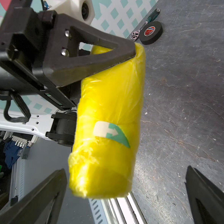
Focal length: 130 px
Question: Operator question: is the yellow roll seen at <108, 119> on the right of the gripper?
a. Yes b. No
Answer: b

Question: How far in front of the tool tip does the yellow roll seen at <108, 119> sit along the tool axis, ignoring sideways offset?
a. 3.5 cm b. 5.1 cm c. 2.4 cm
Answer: c

